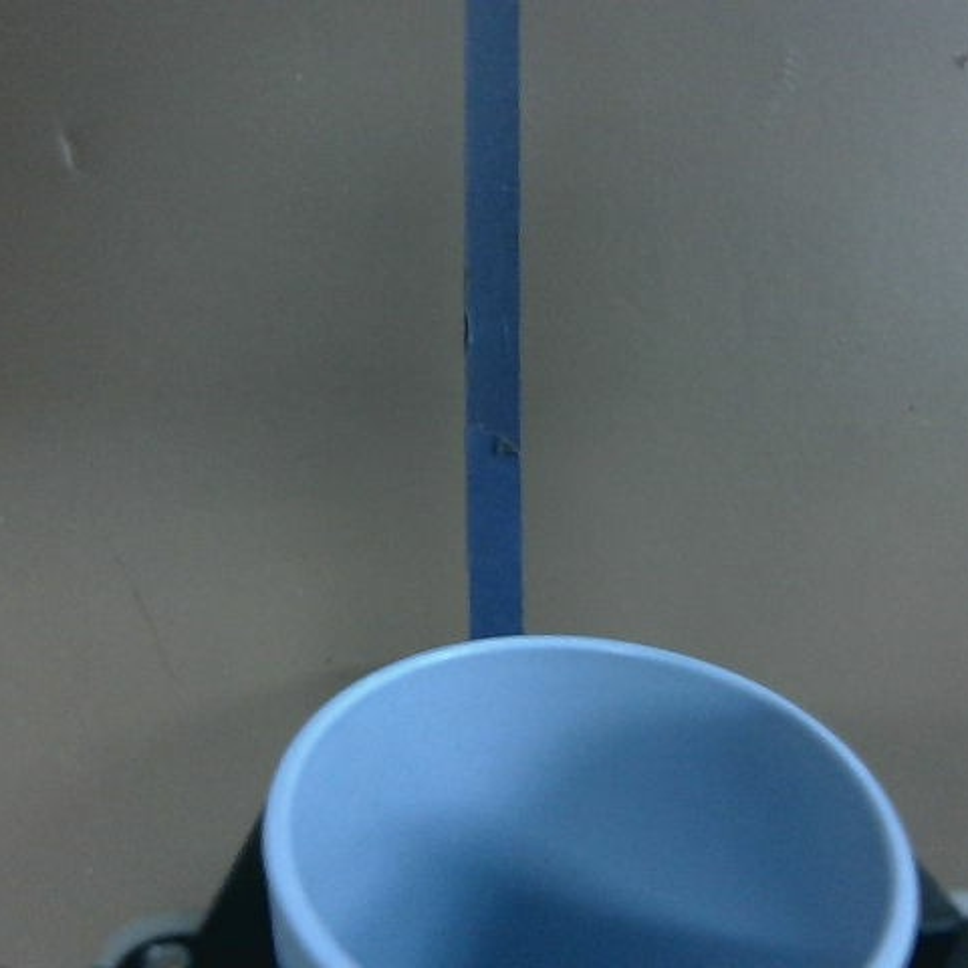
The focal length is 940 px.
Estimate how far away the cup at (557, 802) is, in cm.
12.6
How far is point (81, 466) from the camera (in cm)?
16.4
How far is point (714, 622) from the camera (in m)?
0.179
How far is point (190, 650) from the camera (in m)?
0.167
